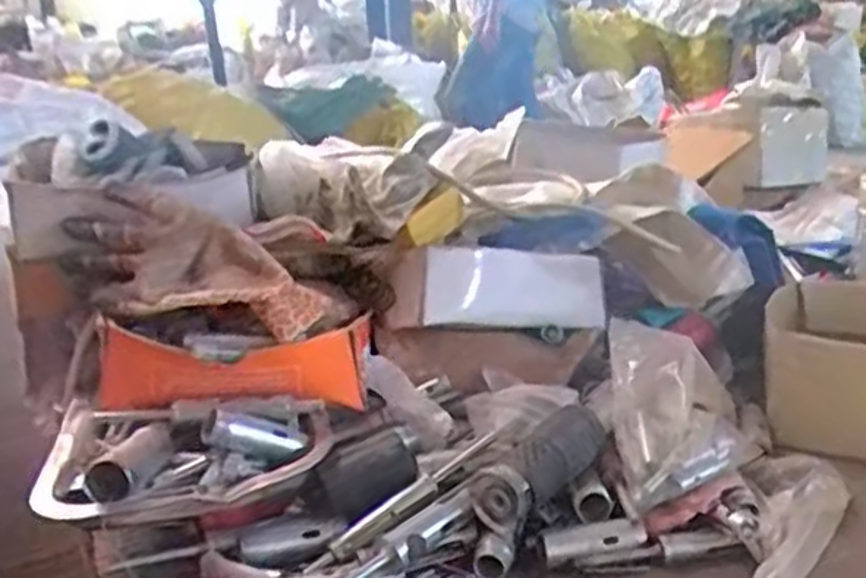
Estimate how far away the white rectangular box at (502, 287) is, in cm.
75.0
